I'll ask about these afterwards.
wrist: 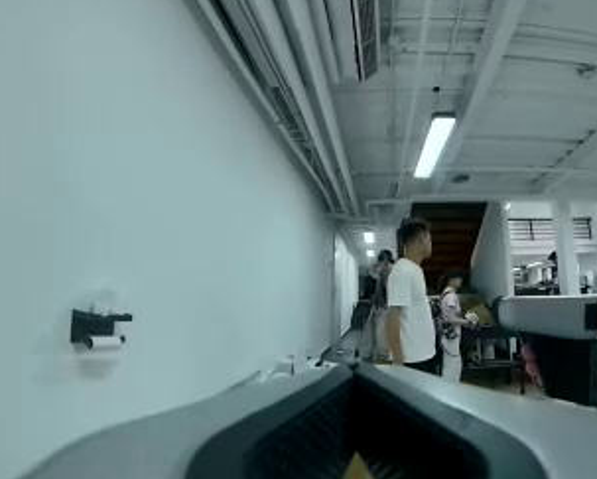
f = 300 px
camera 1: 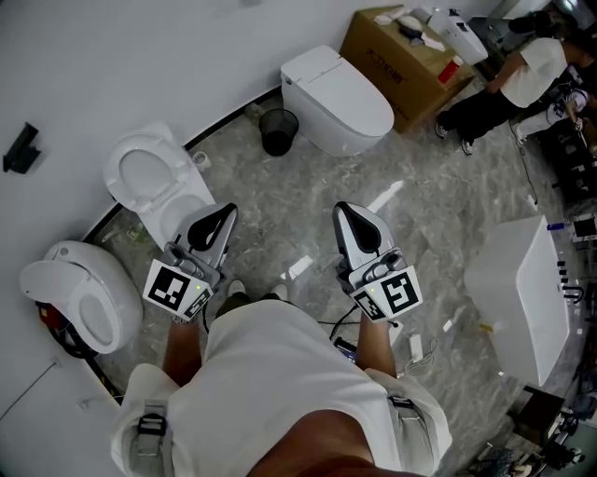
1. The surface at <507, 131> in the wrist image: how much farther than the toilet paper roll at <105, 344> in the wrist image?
1.76 metres
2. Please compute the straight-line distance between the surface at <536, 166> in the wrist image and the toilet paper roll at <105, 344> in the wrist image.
4.54 metres
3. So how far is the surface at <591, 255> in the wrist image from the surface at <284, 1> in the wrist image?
5.45 metres
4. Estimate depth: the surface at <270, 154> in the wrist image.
2.44 metres
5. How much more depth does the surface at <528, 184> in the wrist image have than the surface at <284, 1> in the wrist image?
2.19 metres
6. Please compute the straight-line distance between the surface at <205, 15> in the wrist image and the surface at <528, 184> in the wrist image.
4.41 metres
